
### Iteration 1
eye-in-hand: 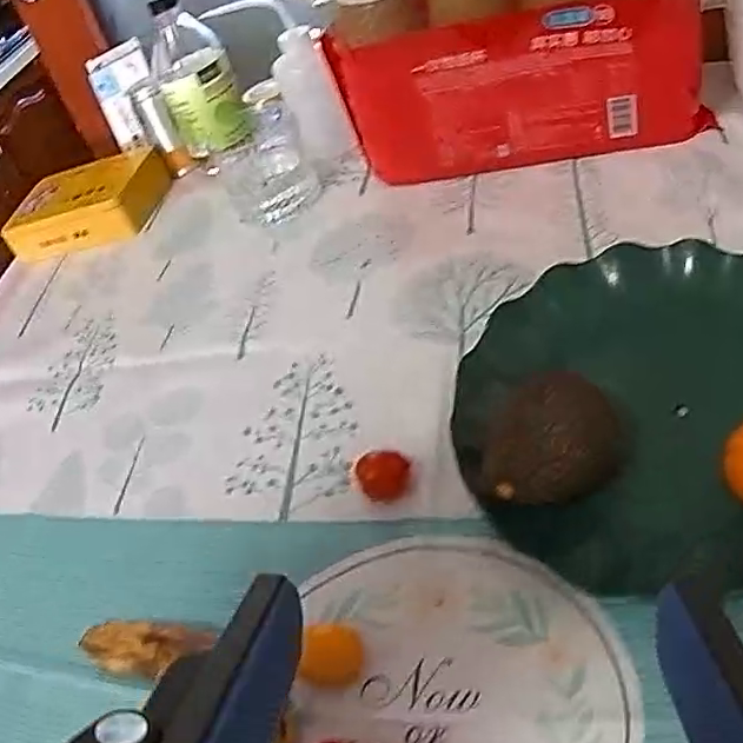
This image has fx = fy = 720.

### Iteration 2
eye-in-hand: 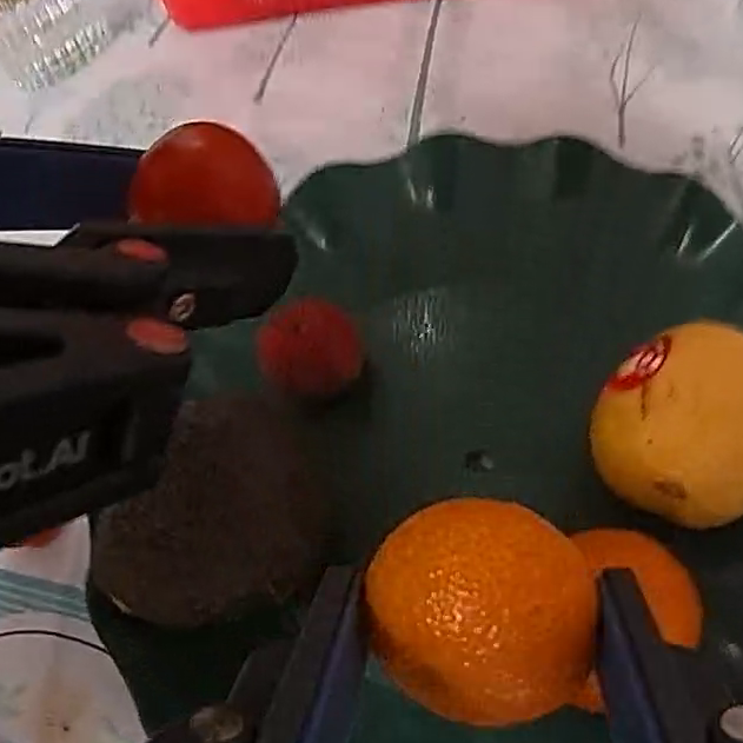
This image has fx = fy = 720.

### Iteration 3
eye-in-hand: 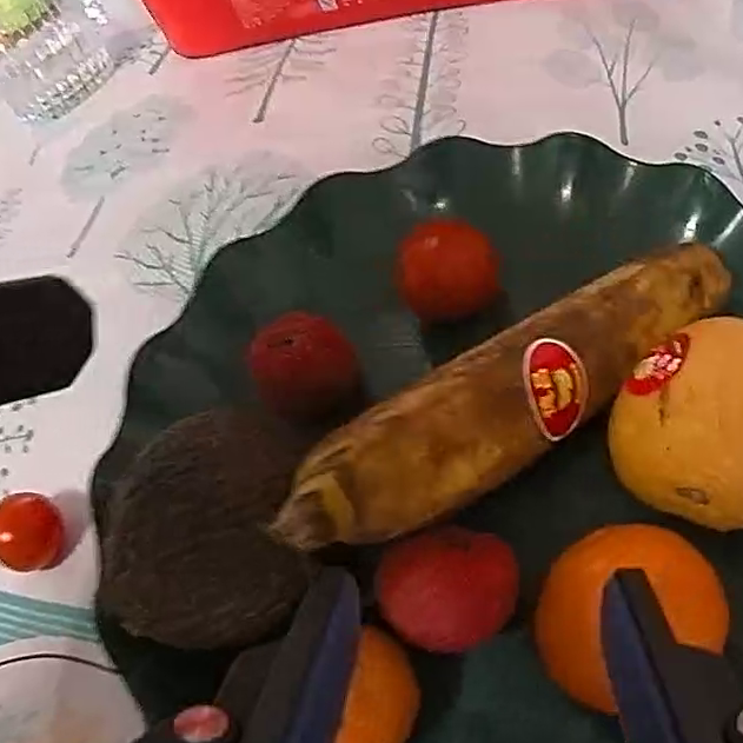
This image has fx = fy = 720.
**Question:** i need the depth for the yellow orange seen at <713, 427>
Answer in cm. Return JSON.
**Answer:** {"value_cm": 15.9}

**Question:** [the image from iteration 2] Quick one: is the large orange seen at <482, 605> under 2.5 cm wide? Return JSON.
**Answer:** {"value": false}

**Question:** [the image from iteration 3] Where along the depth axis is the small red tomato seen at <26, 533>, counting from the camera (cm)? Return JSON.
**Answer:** {"value_cm": 20.7}

